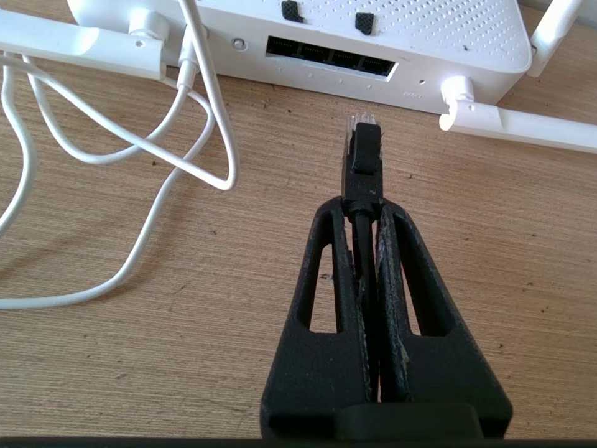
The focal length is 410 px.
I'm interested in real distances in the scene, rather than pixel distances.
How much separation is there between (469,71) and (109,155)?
0.146m

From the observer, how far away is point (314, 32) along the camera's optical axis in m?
0.157

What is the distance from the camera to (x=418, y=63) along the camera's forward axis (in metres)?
0.167

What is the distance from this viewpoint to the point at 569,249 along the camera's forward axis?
0.177m

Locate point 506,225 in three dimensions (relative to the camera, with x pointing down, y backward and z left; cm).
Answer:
(0.1, -17.7, -9.5)

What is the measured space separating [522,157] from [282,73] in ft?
0.414

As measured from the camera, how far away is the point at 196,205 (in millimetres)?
153

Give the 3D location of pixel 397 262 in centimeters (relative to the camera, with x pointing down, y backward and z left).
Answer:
(0.9, -9.2, -2.3)

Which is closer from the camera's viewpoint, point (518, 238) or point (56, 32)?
point (56, 32)

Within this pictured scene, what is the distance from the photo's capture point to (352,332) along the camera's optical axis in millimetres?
80

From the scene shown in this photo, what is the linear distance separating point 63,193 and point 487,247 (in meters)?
0.167

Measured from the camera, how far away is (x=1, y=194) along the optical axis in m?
0.142

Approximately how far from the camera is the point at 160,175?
0.155 meters

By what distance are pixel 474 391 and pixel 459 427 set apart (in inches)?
0.52

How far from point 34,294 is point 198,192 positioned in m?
0.061

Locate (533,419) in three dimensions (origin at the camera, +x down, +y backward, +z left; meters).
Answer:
(0.072, -0.141, -0.086)

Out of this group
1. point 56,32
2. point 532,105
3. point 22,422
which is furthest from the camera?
point 532,105

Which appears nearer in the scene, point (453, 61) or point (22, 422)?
point (22, 422)

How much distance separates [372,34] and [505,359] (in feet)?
0.454

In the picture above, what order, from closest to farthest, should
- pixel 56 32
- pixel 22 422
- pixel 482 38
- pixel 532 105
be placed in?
pixel 22 422 → pixel 56 32 → pixel 482 38 → pixel 532 105

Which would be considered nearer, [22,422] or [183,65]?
[22,422]

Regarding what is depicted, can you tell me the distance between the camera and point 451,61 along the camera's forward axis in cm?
16.6

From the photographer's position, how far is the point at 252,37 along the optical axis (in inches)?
6.31
